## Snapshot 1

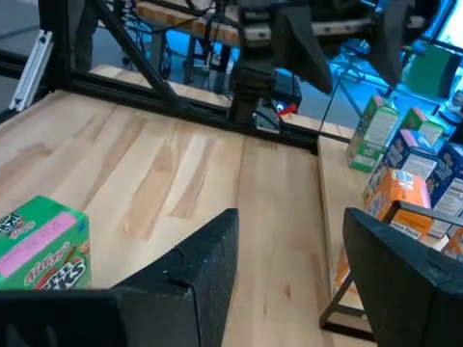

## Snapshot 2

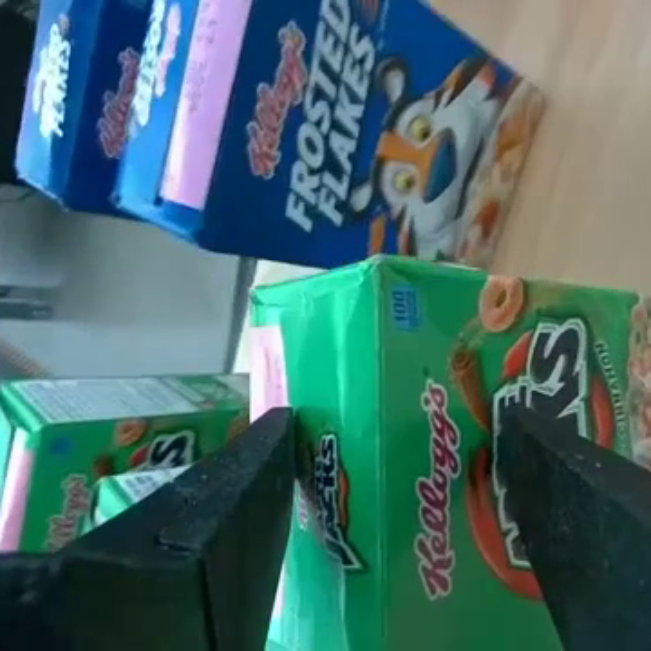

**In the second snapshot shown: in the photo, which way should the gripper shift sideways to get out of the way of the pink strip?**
right

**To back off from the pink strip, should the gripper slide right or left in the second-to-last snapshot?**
right

